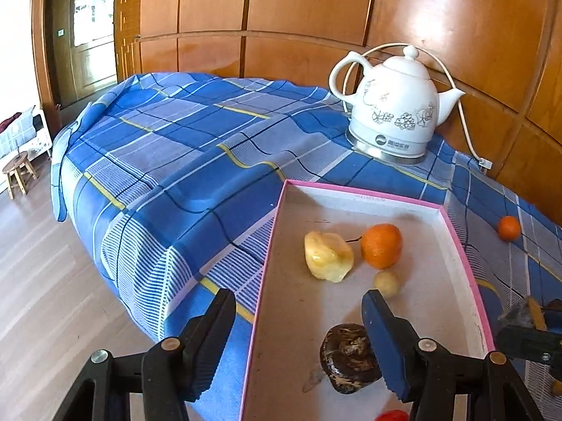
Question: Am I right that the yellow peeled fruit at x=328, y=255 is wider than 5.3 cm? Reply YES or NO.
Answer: NO

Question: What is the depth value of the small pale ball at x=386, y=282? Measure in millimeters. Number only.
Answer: 196

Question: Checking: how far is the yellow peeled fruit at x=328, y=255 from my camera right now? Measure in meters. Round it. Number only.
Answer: 0.20

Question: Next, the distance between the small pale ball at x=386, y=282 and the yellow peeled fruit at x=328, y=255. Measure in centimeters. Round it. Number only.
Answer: 5

